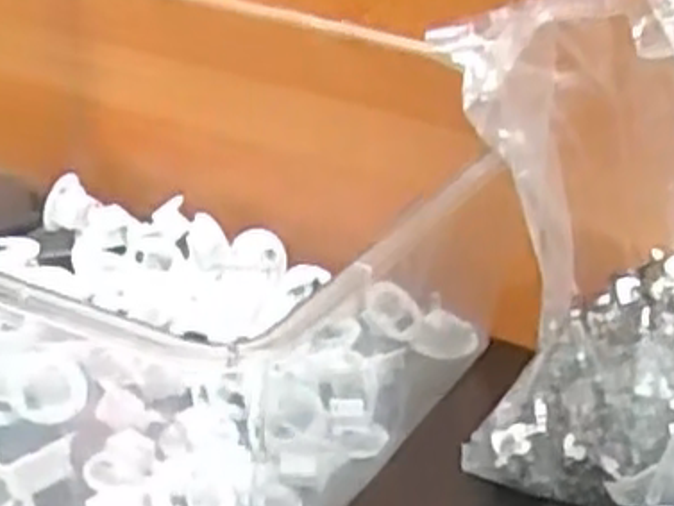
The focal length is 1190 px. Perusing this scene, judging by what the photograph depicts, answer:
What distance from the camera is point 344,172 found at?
0.645m

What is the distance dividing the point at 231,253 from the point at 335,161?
0.249 feet

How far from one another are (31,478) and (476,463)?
184mm

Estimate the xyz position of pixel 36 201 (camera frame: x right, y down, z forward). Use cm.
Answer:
(-16.2, -2.8, 64.9)

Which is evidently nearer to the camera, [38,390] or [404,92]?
[38,390]

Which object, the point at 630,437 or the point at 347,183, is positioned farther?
the point at 347,183

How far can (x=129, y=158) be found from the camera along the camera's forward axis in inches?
27.22

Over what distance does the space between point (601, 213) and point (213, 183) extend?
23.7 cm

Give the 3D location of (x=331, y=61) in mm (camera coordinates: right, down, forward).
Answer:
(-2, -92, 582)

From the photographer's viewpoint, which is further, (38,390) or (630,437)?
(38,390)

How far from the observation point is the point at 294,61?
0.592 metres

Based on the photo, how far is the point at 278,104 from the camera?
2.034 feet

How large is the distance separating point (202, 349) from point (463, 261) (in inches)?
4.90

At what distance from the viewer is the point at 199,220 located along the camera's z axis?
0.612m

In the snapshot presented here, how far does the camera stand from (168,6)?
598 mm

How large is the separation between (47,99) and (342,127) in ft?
0.592

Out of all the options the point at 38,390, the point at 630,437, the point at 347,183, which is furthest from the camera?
the point at 347,183

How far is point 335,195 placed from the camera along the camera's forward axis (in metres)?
0.660

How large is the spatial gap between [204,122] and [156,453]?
228 millimetres

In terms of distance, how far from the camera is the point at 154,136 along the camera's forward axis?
67.1 cm

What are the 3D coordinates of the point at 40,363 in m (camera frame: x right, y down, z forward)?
(-0.127, 0.048, 0.511)

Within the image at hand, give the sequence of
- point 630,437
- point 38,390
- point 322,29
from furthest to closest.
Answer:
point 322,29
point 38,390
point 630,437

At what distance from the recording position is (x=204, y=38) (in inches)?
23.83
